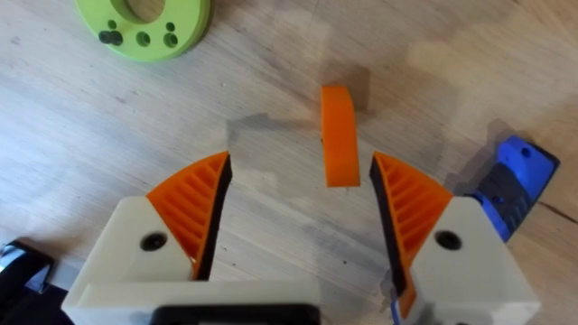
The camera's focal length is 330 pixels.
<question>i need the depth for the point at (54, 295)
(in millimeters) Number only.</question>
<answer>356</answer>
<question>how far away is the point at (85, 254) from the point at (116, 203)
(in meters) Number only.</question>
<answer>0.078</answer>
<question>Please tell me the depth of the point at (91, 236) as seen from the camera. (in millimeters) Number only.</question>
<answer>329</answer>
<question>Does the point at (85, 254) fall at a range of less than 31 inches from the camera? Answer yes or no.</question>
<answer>yes</answer>
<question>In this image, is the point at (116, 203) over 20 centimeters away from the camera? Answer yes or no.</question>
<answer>yes</answer>
